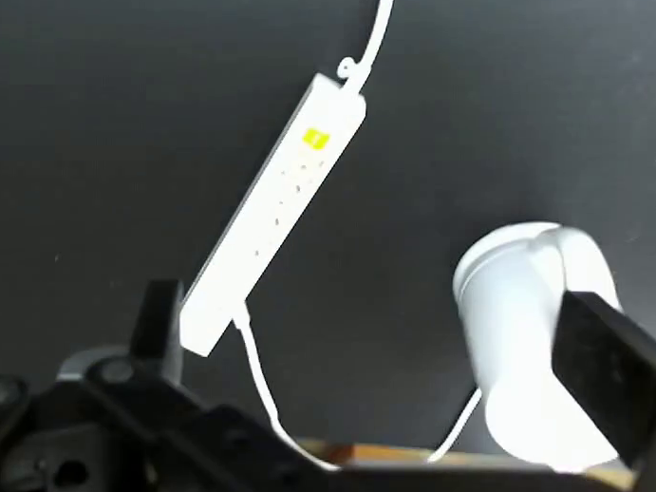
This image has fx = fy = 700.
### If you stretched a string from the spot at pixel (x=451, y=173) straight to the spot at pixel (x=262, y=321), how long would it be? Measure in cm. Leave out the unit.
26.1

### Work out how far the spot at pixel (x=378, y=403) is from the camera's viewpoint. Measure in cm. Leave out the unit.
82.9

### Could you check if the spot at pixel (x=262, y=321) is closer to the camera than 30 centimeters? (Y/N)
N

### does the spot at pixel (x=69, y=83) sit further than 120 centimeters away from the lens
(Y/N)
N

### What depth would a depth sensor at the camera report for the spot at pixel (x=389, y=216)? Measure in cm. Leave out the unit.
68.2

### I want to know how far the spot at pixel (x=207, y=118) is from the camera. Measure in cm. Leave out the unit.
62.7

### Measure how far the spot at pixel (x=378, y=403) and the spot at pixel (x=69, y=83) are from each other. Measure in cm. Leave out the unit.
49.3

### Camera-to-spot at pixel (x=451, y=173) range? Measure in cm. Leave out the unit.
65.4

